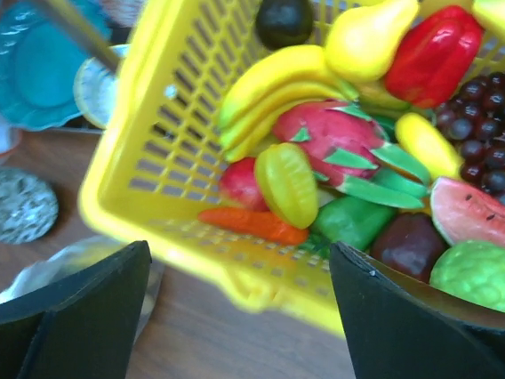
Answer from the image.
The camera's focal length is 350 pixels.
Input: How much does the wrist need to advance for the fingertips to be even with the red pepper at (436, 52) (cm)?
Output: The red pepper at (436, 52) is 22.1 cm ahead.
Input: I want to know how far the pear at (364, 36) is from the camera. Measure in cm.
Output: Estimated at 32.5 cm.
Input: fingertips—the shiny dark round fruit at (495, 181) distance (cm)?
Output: approx 28.0 cm
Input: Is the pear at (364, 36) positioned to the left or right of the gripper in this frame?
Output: I'm going with right.
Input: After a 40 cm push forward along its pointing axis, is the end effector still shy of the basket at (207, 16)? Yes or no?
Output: No
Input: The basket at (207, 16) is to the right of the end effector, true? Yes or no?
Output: No
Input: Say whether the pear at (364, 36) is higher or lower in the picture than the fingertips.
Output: The pear at (364, 36) is higher in the picture.
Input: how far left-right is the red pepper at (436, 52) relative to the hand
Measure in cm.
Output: 17.6 cm right or so.
